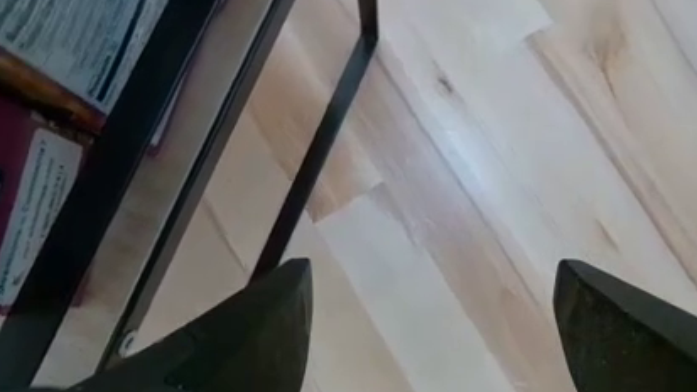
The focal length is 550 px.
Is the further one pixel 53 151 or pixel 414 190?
pixel 414 190

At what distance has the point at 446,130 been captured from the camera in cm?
30.5

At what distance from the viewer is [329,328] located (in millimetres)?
293

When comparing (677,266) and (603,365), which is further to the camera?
(677,266)

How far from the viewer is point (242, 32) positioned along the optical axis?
0.544 feet

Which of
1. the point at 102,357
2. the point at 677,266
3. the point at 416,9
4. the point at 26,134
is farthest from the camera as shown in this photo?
the point at 416,9

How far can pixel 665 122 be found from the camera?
0.295 m

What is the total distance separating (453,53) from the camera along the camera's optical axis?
31.2 cm

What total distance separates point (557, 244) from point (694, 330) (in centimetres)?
22.8

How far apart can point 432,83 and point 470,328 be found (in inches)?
5.38

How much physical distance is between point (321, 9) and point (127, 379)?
0.291 metres

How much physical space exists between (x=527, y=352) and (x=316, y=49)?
8.02 inches

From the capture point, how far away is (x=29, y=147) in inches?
4.54

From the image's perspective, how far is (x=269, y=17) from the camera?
16.9cm

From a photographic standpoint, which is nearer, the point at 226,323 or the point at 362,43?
the point at 226,323

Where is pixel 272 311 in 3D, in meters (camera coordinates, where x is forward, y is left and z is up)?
(0.080, 0.011, -0.017)

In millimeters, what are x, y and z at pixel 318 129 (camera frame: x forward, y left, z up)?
(311, 16, 37)

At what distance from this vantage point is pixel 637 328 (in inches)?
2.95

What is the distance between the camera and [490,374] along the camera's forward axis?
28.2 centimetres

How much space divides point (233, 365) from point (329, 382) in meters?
0.235

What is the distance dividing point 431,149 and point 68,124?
0.688ft

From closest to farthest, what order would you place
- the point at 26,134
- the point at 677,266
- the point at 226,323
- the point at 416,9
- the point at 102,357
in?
the point at 226,323 < the point at 26,134 < the point at 102,357 < the point at 677,266 < the point at 416,9

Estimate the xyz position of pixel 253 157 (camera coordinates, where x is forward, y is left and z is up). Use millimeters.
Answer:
(312, 52, 21)
